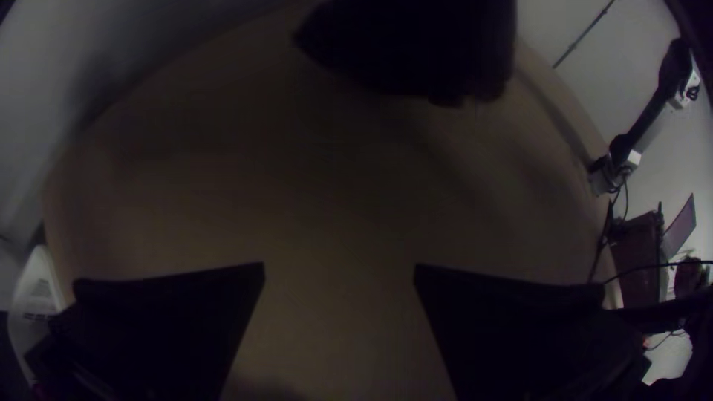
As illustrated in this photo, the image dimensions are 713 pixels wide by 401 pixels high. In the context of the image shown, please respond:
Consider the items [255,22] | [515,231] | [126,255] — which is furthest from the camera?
[255,22]

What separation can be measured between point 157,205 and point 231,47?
277mm

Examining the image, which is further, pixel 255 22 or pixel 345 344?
pixel 255 22

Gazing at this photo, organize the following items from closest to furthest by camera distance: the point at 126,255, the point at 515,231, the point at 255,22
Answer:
the point at 126,255
the point at 515,231
the point at 255,22

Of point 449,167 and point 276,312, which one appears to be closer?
point 276,312

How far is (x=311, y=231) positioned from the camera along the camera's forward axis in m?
0.27

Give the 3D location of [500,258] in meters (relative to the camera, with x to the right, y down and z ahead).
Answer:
(0.212, 0.069, 0.282)

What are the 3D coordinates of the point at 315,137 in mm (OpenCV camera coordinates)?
(-28, -82, 301)

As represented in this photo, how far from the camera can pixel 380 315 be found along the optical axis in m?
0.25

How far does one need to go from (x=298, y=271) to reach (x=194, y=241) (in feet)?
0.40

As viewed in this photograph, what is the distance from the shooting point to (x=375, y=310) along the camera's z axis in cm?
24.9

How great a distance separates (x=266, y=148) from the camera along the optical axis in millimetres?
289

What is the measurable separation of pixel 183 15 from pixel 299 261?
511mm

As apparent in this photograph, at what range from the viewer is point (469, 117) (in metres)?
0.34

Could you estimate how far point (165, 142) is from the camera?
27.6 cm

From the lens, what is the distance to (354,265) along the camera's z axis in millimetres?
261

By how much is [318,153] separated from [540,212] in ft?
1.15

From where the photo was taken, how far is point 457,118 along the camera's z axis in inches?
13.40

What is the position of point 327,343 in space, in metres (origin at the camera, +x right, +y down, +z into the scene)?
(-0.011, 0.140, 0.233)

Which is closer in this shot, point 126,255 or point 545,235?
point 126,255

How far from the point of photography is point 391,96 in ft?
1.10

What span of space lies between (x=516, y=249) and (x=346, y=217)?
243mm

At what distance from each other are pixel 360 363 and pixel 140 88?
0.51 metres
